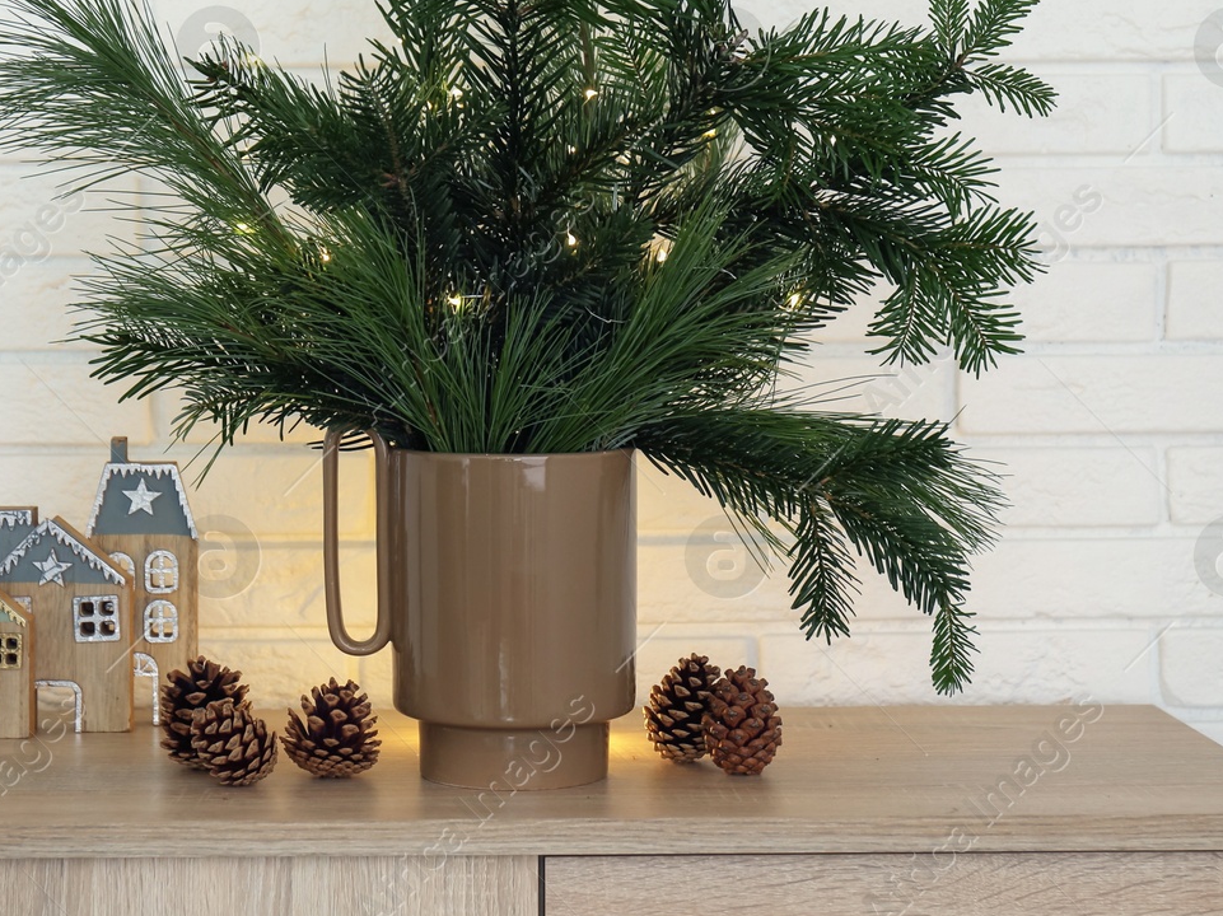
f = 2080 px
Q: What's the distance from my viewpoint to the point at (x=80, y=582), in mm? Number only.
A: 1213
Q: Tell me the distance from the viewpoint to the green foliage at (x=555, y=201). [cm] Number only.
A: 112.7
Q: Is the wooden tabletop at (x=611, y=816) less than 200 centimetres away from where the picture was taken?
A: yes
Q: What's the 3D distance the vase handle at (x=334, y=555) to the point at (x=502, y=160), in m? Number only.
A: 0.234
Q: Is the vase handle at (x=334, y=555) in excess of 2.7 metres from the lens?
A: no
